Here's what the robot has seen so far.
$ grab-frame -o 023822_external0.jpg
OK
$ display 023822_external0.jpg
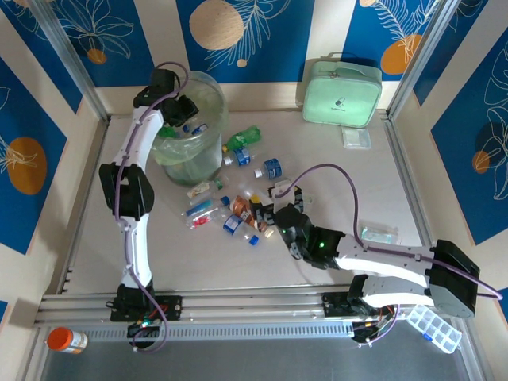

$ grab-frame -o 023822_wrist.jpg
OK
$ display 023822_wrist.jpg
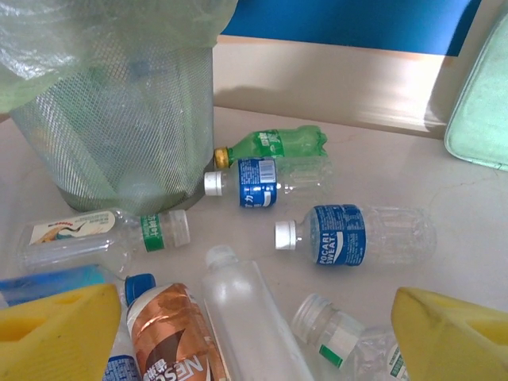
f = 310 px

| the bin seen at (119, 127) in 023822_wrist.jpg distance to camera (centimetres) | 29.3 |
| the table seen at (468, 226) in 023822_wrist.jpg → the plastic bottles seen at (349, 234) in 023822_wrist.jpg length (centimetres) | 19.0 |
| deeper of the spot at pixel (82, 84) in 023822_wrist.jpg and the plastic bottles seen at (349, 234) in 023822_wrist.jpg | plastic bottles seen at (349, 234) in 023822_wrist.jpg |
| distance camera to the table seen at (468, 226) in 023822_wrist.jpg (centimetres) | 38.4 |
